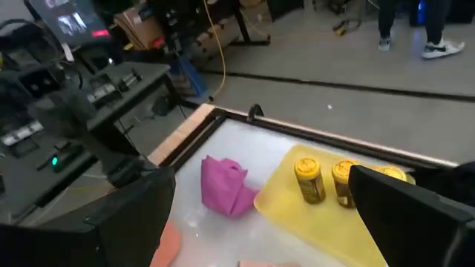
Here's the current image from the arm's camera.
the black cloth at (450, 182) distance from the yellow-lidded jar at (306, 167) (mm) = 245
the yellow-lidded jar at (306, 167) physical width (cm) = 5
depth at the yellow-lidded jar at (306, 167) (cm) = 47
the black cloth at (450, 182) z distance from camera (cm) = 41
